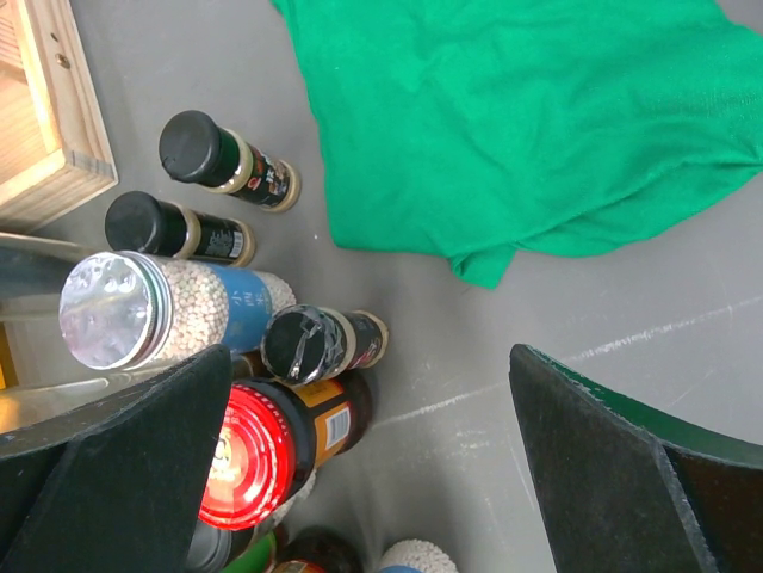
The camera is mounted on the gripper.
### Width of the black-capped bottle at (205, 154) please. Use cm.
Roughly 3.6 cm

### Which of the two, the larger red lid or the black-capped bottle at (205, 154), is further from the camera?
The black-capped bottle

